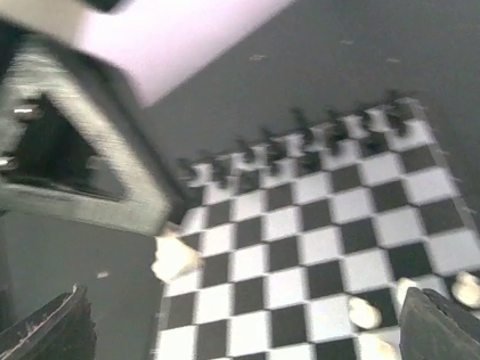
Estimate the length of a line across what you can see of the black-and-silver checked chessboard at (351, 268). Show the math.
Real span ~ 26.2 cm
Edges: (156, 332), (474, 228)
Apparent span = sqrt((474 - 156)**2 + (332 - 228)**2) = 335 px
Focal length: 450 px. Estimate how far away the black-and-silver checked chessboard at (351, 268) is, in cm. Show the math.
Depth = focal length * real span / apparent span = 450 * 26.2 / 335 = 35.2 cm
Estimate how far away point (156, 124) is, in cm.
64.4
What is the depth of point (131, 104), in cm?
17.9
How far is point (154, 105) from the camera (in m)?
0.689
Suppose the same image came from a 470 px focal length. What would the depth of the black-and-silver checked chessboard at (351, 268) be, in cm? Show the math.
Depth = focal length * real span / apparent span = 470 * 26.2 / 335 = 36.8 cm
